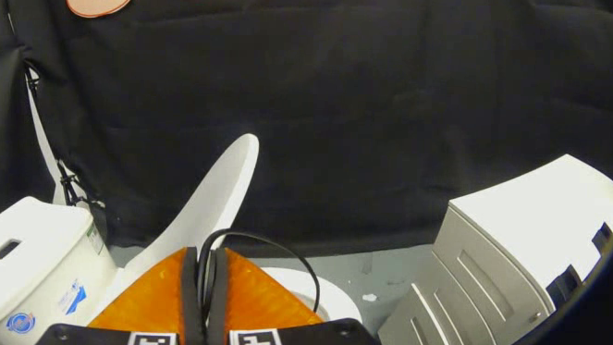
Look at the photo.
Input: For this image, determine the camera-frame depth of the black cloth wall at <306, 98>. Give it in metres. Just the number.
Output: 1.019
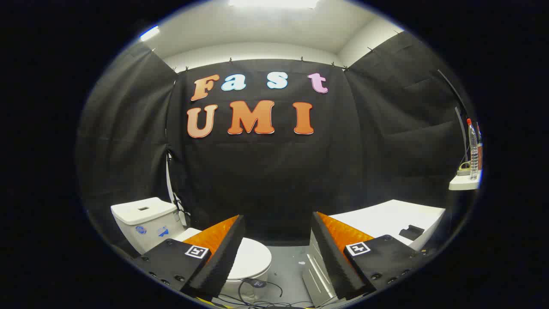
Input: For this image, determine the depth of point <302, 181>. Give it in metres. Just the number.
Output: 1.140
